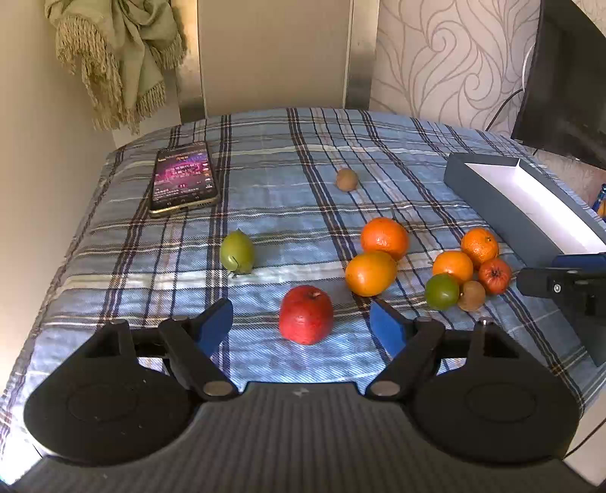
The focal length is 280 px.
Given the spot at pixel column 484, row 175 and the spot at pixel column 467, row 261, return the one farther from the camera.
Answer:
The spot at pixel column 484, row 175
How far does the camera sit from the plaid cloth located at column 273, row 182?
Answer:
About 31.0 centimetres
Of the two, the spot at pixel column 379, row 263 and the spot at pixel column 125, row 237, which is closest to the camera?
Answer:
The spot at pixel column 379, row 263
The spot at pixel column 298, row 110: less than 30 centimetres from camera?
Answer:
No
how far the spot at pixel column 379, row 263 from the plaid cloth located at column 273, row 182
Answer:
About 16.9 centimetres
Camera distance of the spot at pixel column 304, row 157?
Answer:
About 35.7 centimetres
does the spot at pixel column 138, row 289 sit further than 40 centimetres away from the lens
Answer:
No
